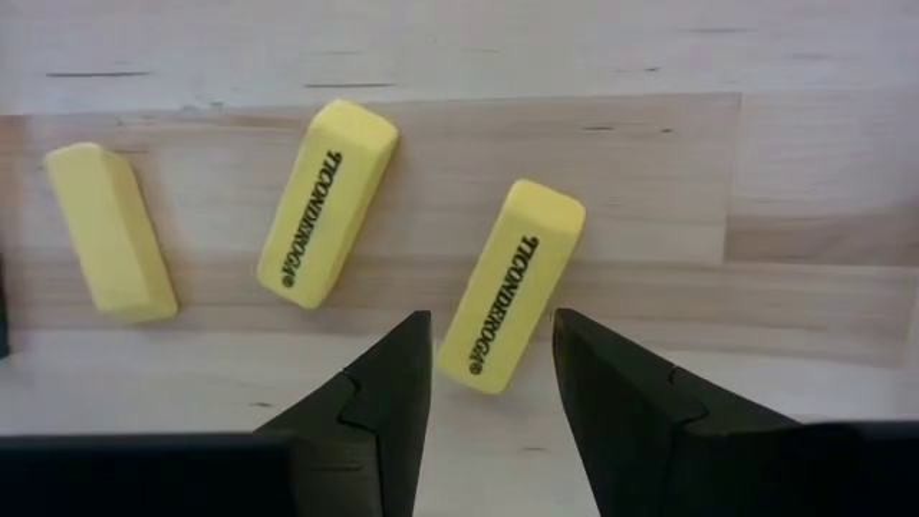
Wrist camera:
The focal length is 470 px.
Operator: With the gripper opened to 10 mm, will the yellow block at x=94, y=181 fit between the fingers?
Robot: no
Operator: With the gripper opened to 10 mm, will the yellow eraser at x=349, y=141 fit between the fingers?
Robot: no
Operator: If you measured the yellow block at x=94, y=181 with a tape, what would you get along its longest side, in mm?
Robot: My estimate is 57 mm.
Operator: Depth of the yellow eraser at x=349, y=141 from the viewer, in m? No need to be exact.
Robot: 0.12 m, roughly.
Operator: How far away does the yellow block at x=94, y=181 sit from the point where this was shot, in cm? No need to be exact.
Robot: It's 14 cm away.
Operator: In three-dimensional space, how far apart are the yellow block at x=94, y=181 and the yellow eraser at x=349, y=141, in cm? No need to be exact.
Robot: Close to 8 cm.
